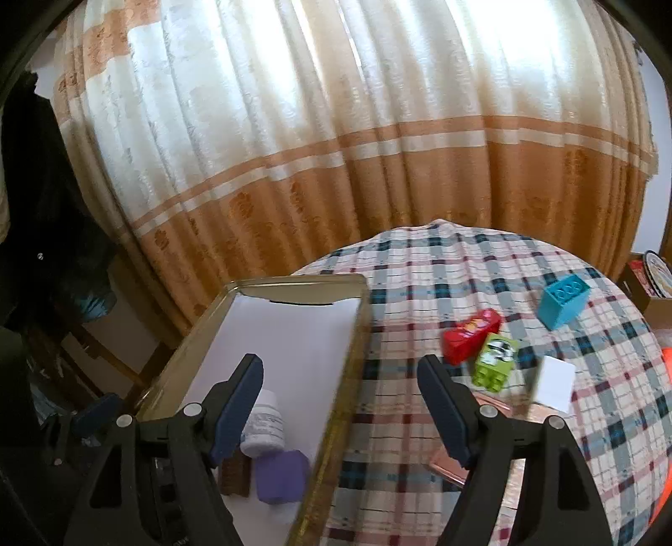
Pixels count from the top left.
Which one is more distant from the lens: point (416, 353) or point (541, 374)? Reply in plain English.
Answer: I think point (416, 353).
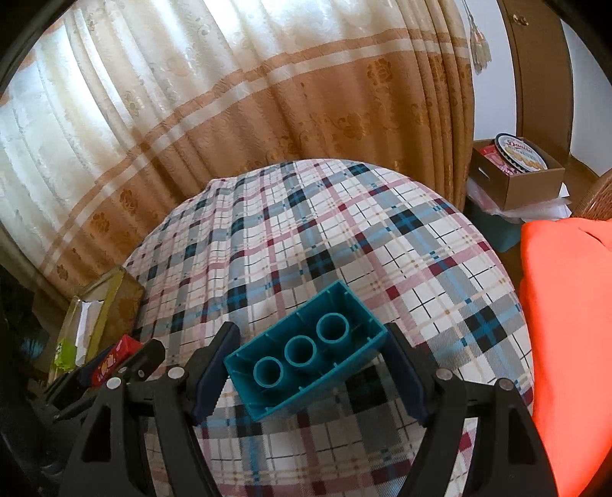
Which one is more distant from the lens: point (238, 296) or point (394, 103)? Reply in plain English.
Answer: I think point (394, 103).
